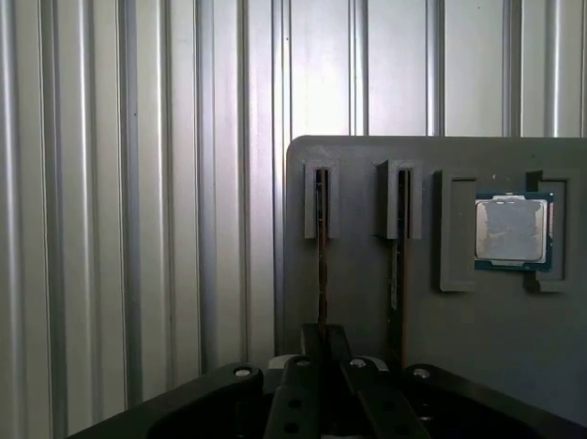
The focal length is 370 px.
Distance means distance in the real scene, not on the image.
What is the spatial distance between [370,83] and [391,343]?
0.131m

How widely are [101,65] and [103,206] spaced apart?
0.072m

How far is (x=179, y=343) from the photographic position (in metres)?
0.192

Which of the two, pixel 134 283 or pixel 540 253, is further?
pixel 134 283

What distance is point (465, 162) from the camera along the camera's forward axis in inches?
7.08

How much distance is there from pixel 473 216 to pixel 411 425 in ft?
0.397

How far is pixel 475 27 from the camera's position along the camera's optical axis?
0.610 feet

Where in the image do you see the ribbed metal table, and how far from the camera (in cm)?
(137, 228), 19.1 cm

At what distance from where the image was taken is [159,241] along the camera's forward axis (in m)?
0.190

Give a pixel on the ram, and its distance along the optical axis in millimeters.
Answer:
(321,247), 174 millimeters

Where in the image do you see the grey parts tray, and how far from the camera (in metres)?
(482, 349), 0.183 metres

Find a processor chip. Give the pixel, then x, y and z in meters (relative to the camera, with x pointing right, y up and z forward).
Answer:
[510,232], at (0.102, -0.006, 0.172)

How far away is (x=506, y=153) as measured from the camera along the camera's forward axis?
0.180 m

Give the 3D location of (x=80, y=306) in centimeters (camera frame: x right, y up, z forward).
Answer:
(-11.1, -4.6, 19.2)

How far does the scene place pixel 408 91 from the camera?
187mm

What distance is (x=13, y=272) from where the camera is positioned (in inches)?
7.57

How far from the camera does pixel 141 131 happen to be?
19.0 centimetres

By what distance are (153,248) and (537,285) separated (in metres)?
0.189

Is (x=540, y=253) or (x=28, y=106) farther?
(x=28, y=106)

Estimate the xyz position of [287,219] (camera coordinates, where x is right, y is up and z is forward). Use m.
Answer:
(-0.003, 0.000, 0.184)
